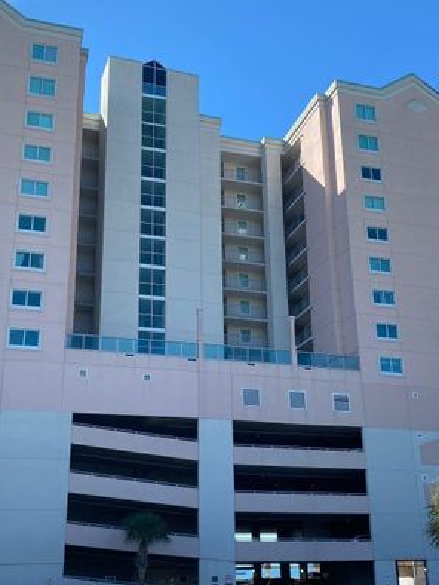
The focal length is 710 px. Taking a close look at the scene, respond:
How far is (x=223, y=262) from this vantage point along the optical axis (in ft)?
220

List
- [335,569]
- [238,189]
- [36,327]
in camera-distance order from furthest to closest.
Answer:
1. [238,189]
2. [335,569]
3. [36,327]

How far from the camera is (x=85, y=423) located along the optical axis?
4883 centimetres

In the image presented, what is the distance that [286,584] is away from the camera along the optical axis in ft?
184

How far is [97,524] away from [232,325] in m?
25.3

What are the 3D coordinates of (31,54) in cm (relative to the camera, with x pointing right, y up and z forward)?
(-1461, 1852, 5546)

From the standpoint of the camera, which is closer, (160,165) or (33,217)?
(33,217)

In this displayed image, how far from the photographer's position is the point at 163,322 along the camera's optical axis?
195ft

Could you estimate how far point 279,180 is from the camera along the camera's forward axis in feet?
233

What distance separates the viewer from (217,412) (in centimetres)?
5077

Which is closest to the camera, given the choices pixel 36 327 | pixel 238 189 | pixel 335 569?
pixel 36 327

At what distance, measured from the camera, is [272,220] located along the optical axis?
228 feet

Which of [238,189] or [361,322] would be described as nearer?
[361,322]

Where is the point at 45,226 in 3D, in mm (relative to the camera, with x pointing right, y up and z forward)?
(-12559, 4757, 51189)

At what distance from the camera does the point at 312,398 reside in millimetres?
53286

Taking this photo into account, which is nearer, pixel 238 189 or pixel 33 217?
pixel 33 217

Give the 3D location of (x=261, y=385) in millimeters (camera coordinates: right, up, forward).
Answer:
(3101, -6822, 52573)

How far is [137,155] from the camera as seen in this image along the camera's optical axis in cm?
6291

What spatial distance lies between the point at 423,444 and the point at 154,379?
2103 centimetres

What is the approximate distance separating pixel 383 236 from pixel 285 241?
12.6m

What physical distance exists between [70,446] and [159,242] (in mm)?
21411

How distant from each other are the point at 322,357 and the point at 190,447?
41.5ft

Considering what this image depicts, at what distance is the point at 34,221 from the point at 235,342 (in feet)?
75.4
